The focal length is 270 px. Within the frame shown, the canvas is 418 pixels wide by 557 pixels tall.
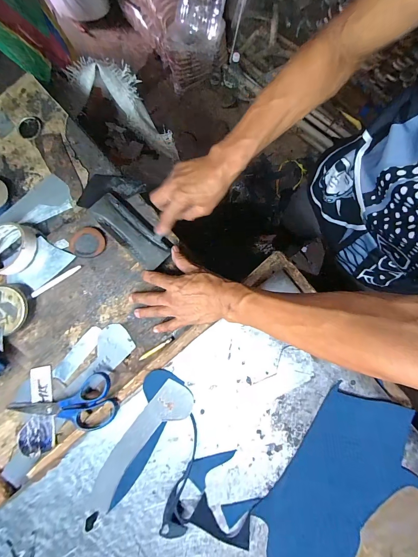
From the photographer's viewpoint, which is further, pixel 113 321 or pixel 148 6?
pixel 148 6

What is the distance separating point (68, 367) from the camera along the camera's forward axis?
0.480 meters

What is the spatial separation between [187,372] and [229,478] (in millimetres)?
165

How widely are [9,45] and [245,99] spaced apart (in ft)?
3.850

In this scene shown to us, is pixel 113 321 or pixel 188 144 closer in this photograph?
pixel 113 321

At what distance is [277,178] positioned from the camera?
132.1 centimetres

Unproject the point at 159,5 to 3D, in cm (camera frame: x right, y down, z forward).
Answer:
(-23.4, -130.2, 103.9)

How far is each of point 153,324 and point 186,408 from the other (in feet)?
0.434

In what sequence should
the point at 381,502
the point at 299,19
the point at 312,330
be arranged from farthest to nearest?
the point at 299,19
the point at 381,502
the point at 312,330

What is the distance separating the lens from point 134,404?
0.451 metres

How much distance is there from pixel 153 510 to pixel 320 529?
247 mm

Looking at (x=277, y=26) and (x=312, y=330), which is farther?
(x=277, y=26)

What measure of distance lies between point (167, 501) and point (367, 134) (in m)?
0.626

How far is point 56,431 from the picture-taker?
490mm

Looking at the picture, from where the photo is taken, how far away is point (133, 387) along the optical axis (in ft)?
1.485

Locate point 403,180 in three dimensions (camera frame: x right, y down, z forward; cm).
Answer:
(23.0, -11.9, 28.0)

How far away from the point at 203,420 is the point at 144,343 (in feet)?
0.477

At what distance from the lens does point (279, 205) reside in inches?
52.02

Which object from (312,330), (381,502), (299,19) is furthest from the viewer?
(299,19)

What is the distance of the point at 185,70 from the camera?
112.3 centimetres

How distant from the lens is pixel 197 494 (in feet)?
1.536

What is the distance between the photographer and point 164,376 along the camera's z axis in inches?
17.52

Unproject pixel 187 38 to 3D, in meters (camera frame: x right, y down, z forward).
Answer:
(-0.095, -1.108, 1.023)
